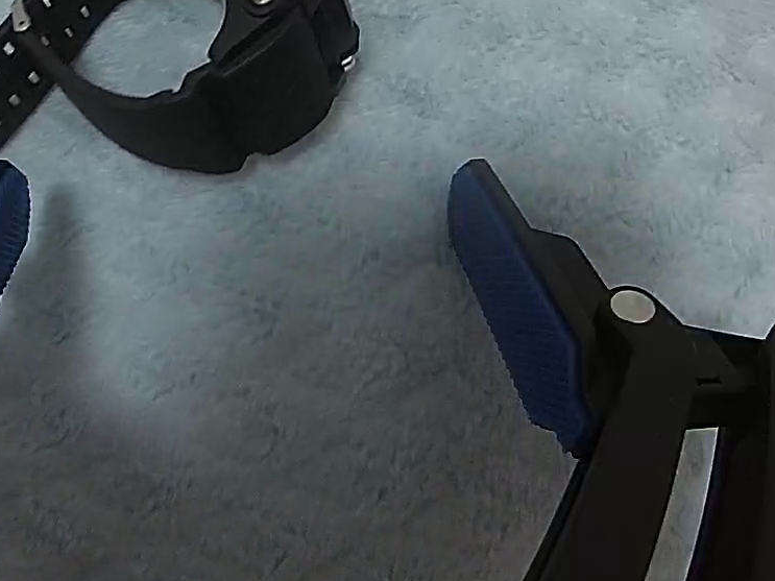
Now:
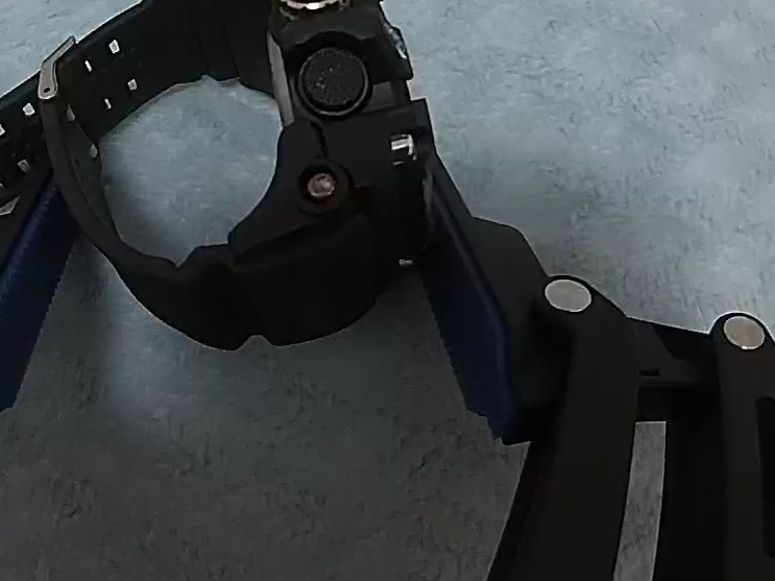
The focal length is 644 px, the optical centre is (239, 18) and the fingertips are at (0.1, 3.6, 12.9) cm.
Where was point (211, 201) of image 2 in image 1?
[171, 65]
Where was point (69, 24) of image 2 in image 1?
out of view
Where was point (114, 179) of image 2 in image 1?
[91, 70]
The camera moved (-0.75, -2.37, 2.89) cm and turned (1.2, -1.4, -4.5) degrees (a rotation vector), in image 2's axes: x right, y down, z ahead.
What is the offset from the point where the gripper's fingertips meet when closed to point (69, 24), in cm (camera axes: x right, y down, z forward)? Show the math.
Same point in image 1: out of view, so can't triangulate
Depth by eye ~ 14.9 cm
Right of the camera = (x - centre x) * depth / focal length = (69 - 239) * 14.9 / 644 = -3.9 cm
Down from the camera = (y - centre y) * depth / focal length = (24 - 18) * 14.9 / 644 = 0.1 cm
From the fingertips = (right, down, depth) - fingertips = (-3.9, 0.1, 14.9) - (0.1, 3.6, 12.9) = (-4.0, -3.5, 2.0) cm
Between the fingers? no
